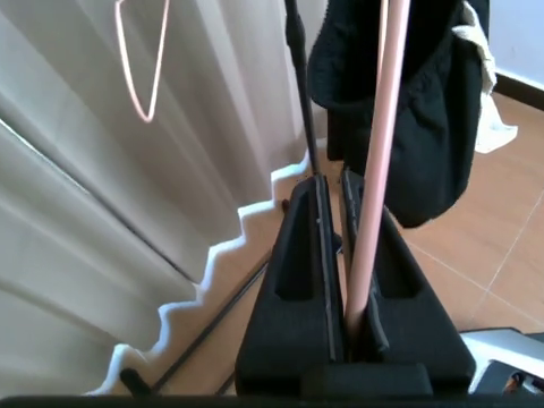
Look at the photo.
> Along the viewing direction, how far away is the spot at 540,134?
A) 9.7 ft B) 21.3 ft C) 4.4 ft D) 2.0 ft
C
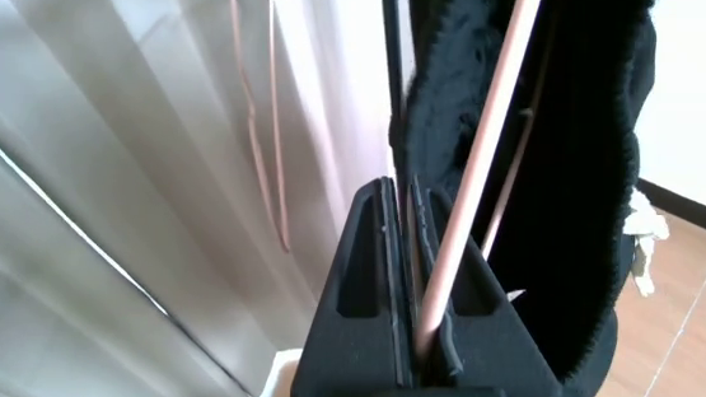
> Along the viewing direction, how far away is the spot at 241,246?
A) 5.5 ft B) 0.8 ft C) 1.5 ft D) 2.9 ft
D
